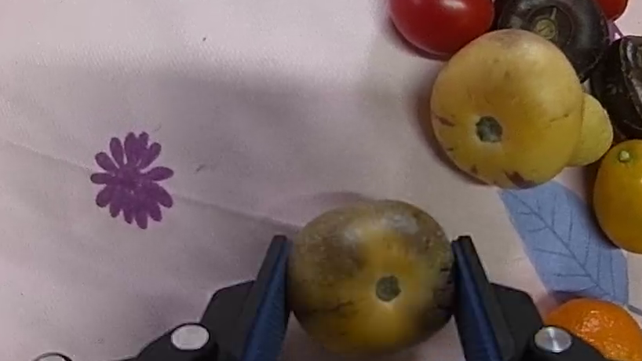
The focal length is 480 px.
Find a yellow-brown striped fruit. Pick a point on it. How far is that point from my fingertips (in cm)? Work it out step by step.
Where the fingertips would meet: at (368, 251), depth ≈ 13.1 cm
Yellow-brown striped fruit: at (372, 286), depth ≈ 10.0 cm
Ahead = object depth − fingertip depth = 10.0 − 13.1 = -3.1 cm
Right of the fingertips ≈ 0.1 cm
Down from the fingertips ≈ 0.0 cm
Distance = √(ahead² + right² + down²) = √((-3.1)² + 0.1² + 0.0²) = 3.1 cm
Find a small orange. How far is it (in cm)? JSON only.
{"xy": [600, 327], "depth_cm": 12.2}
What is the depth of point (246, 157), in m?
0.137
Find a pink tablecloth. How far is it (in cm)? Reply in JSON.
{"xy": [56, 20], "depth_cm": 12.8}
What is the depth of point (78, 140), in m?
0.124
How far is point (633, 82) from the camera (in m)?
0.149
